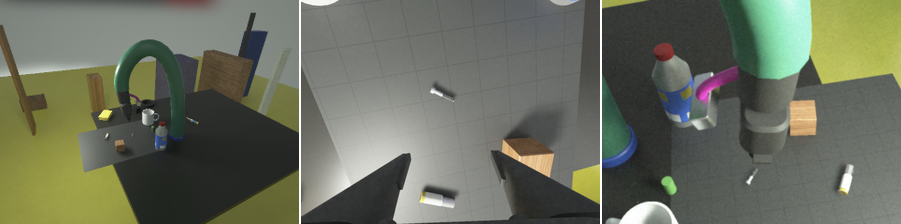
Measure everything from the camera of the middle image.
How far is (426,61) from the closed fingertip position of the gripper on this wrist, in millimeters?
126

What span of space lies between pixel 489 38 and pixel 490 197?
23.1cm

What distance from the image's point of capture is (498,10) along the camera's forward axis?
0.184m

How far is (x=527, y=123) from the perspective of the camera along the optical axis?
22.9 cm

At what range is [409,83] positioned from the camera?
7.61 inches

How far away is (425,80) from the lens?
0.638 ft

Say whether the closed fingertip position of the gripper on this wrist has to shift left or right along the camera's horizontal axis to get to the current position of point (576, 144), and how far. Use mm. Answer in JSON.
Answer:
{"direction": "right", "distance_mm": 194}

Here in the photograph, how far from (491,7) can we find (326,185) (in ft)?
0.989

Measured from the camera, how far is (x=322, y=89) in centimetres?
18.2

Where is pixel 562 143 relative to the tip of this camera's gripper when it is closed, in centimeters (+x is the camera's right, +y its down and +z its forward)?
(16.9, 2.2, 14.6)

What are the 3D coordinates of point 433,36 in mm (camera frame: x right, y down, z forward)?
(-19, -85, 183)

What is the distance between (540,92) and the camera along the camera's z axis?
8.62 inches

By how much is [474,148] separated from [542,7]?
0.632 feet

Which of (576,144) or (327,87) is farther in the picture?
(576,144)

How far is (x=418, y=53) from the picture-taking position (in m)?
0.185

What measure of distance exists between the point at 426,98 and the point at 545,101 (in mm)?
161

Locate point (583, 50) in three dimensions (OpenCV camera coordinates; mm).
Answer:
(173, -79, 211)

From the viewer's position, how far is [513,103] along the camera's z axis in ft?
0.716

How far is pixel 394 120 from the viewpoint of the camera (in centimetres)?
20.3

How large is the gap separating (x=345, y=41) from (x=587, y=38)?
288 millimetres

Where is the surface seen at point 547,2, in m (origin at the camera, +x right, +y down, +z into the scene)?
(0.113, -0.127, 0.189)

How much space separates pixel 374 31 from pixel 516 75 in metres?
0.173

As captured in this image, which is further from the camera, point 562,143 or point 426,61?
point 562,143

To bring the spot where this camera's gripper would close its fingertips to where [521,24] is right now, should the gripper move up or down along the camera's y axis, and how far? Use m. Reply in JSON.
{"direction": "up", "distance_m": 0.130}
